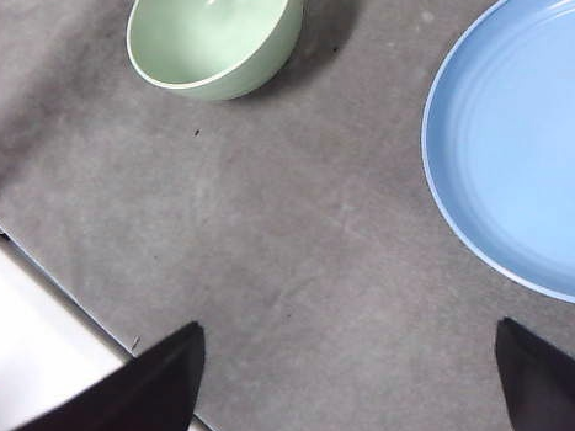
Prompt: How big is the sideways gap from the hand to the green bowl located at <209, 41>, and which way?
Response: 4 inches left.

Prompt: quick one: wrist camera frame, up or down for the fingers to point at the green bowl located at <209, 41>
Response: Up.

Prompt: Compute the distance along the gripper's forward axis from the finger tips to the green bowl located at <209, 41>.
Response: 14 inches.

